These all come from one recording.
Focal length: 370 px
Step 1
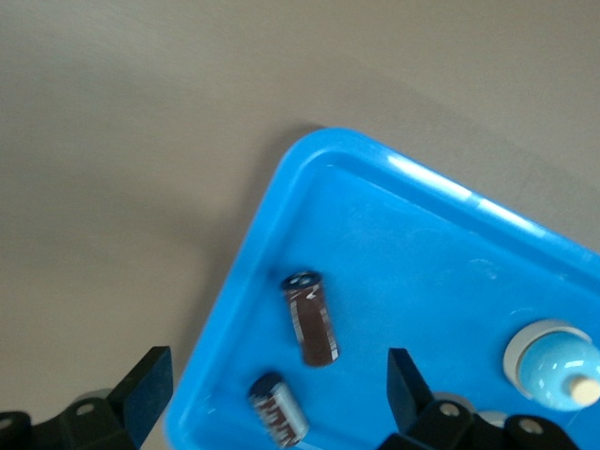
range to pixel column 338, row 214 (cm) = 25.3
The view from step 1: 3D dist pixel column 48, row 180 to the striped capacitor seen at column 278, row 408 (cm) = 22.3
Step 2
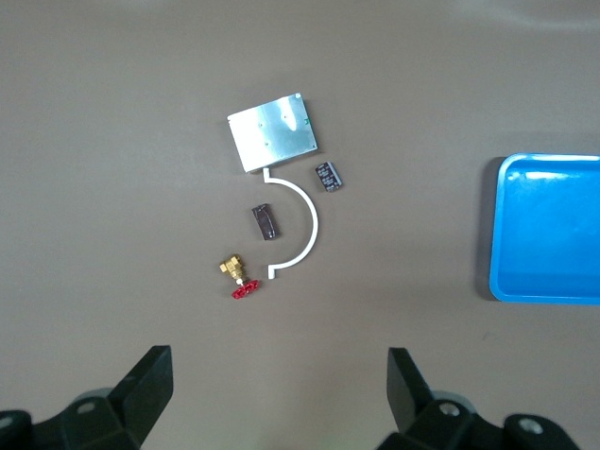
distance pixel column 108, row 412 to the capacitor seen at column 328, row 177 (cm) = 56.7
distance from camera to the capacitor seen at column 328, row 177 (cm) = 64.3
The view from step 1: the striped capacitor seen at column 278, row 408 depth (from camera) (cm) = 26.0
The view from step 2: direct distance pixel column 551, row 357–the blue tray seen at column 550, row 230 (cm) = 24.3
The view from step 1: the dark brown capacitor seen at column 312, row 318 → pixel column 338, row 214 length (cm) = 7.3
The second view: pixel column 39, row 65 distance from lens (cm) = 65.4
